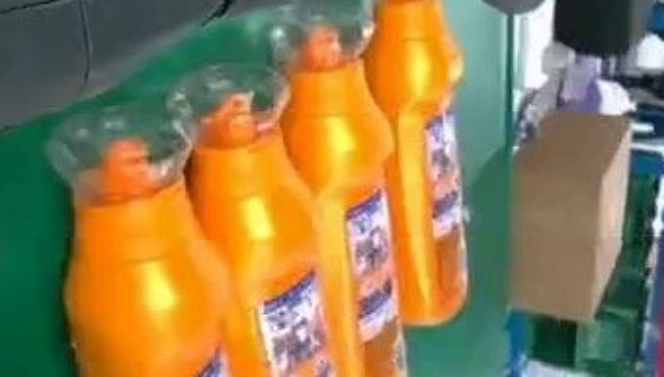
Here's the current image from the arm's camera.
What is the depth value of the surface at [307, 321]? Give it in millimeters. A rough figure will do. 456 mm
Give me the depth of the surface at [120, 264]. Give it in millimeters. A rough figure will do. 351 mm
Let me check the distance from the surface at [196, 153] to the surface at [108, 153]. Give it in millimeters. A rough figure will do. 76 mm
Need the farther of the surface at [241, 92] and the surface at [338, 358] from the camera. the surface at [338, 358]
